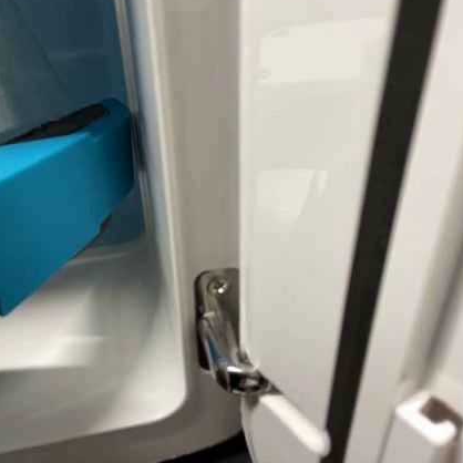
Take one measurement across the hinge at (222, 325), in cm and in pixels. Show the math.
True size ~ 2.9 cm
Edges: (207, 272), (242, 394)
Size in the image = sqrt((242 - 207)**2 + (394 - 272)**2) = 127 px
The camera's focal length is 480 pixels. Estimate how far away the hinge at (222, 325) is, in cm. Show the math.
Depth = focal length * true size / size in the image = 480 * 2.9 / 127 = 11.0 cm
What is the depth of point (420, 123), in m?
0.058
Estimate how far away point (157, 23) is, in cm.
8.6
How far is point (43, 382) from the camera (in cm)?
15.1
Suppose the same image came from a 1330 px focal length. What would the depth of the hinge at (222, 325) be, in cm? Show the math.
Depth = focal length * true size / size in the image = 1330 * 2.9 / 127 = 30.4 cm
